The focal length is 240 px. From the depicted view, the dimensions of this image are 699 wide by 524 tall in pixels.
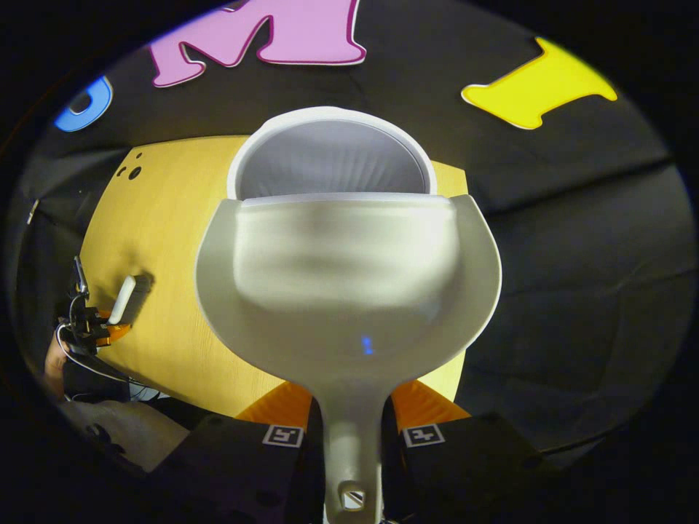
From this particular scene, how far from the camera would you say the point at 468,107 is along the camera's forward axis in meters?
0.258

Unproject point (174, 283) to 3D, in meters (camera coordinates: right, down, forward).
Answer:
(-0.354, 0.046, 0.372)

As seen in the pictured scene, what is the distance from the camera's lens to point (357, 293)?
163 millimetres

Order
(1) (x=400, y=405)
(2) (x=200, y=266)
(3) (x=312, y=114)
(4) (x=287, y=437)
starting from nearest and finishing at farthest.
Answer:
1. (4) (x=287, y=437)
2. (1) (x=400, y=405)
3. (2) (x=200, y=266)
4. (3) (x=312, y=114)

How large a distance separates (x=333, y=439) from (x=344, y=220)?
15.9cm

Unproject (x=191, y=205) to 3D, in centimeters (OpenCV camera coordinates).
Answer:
(-33.4, -13.8, 39.9)

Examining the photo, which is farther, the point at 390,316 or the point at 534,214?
the point at 534,214

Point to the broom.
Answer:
(121, 300)

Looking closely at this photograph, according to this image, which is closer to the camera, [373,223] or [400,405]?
[400,405]

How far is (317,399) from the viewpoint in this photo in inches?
3.78

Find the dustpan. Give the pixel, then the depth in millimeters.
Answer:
[350, 284], 165 millimeters

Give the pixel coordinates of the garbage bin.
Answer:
[330,148]

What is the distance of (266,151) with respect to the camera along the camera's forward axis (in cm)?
26.1

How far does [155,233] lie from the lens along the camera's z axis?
371 mm

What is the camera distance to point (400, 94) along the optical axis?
0.880 feet

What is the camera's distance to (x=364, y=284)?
0.165 meters

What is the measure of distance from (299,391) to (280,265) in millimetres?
103

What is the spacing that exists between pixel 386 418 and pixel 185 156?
25.16 inches

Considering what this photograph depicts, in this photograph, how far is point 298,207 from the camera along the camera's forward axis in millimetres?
172

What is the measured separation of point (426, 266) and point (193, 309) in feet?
1.416
